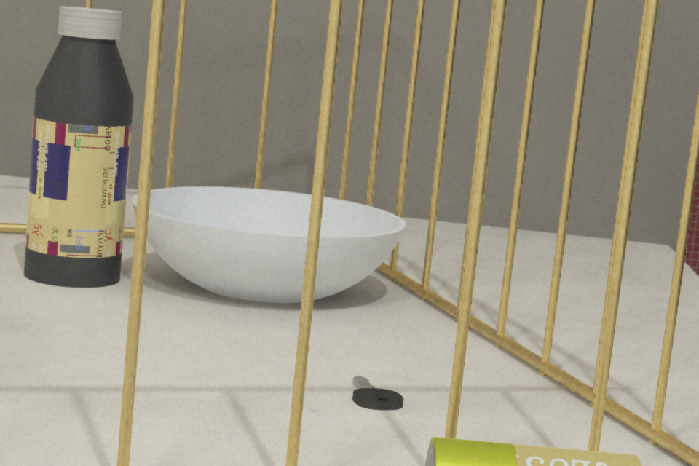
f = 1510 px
Which has more distance from the camera: the spot at [678, 209] or the key @ [375, 396]?
Answer: spot at [678, 209]
Which has more distance from the camera: the spot at [691, 57] or the bottle @ [80, 156]?
Answer: spot at [691, 57]
Which has more distance from the camera: the spot at [244, 221] or the bowl @ [265, 254]?
Answer: spot at [244, 221]
Which has more distance from the camera: the spot at [204, 464] or the spot at [293, 260]?
Answer: spot at [293, 260]
